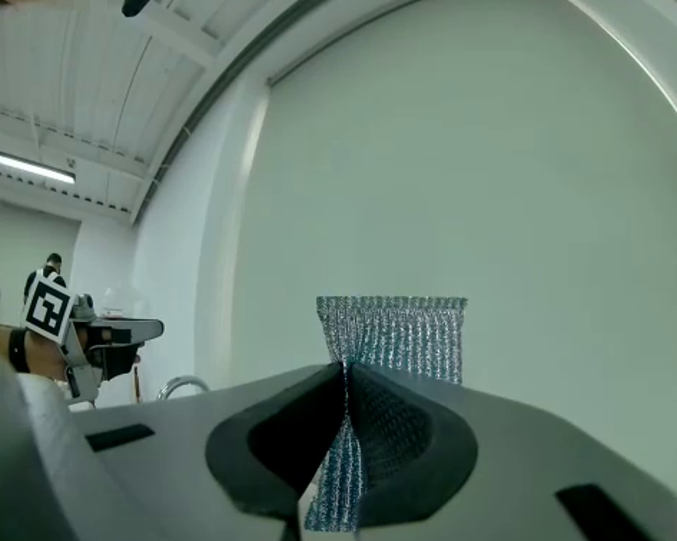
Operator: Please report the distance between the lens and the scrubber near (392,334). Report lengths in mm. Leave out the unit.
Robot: 122
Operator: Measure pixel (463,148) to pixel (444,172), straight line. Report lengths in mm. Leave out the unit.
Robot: 76
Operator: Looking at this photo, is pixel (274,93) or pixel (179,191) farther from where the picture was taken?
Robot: pixel (179,191)
